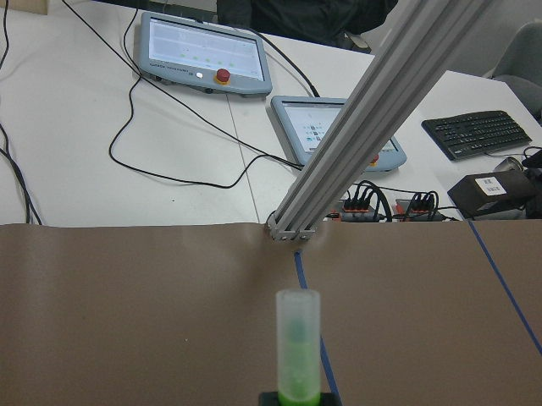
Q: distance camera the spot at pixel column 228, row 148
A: 31.6 in
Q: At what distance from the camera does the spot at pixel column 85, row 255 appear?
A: 18.5 in
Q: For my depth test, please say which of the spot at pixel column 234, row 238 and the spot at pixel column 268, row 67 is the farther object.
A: The spot at pixel column 268, row 67
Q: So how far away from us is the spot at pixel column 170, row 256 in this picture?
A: 19.9 in
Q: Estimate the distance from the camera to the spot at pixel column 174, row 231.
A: 20.8 in
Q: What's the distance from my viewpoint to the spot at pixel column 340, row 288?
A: 22.5 in
